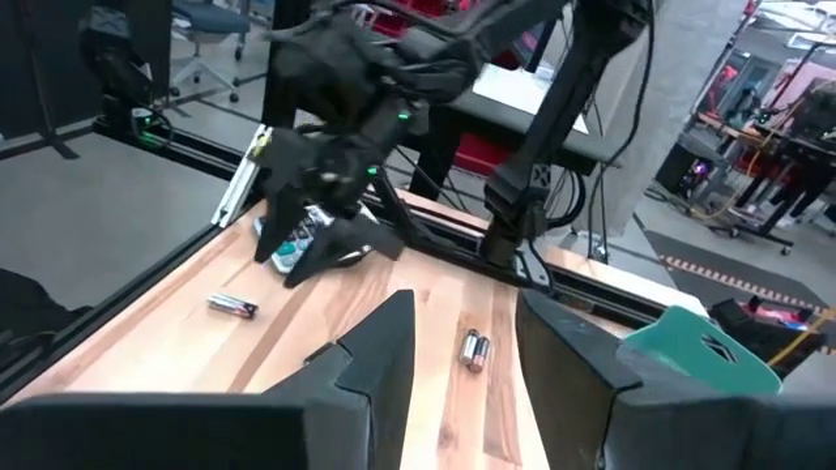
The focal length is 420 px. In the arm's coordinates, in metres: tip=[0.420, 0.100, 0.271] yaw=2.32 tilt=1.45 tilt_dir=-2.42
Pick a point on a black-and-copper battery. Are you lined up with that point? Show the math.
Black-and-copper battery: pixel (225, 304)
Going straight down, the gripper lands: below the picture
Gap right in the picture ≈ -0.152 m
Gap up in the picture ≈ 0.263 m
Picture right, in the arm's axes = (cos(yaw), sin(yaw)) = (cos(2.32), sin(2.32)) = (-0.681, 0.732)
Picture up, in the arm's axes = (-sin(yaw), cos(yaw)) = (-0.732, -0.681)
Move = gap right · picture right + gap up · picture up = -0.152 · (-0.681, 0.732) + 0.263 · (-0.732, -0.681) = (-0.089, -0.290) m
Target = tip + move = (0.420, 0.100) + (-0.089, -0.290) = (0.331, -0.190) m
Length of the move = √((-0.089)² + (-0.290)²) = 0.303 m
Lined up (within 0.02 m)? 0.303 ≥ 0.02, so no
